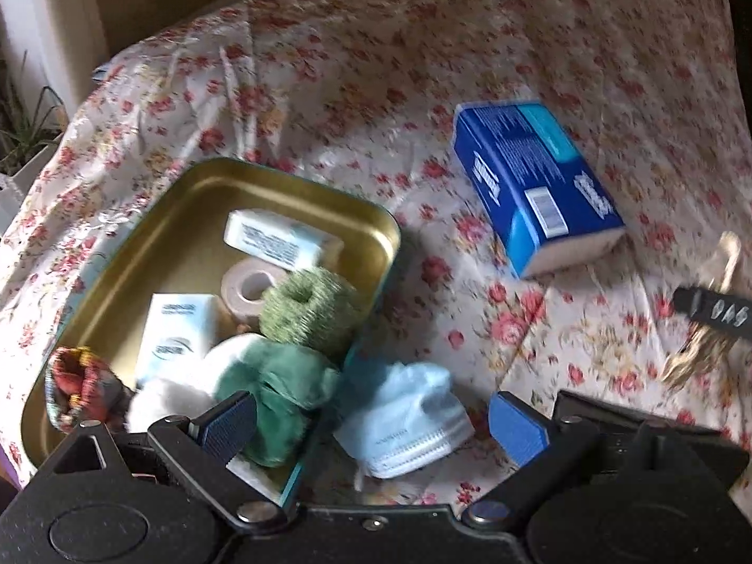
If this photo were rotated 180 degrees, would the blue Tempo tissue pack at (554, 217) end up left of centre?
yes

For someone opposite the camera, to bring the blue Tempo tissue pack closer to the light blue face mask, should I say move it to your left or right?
right

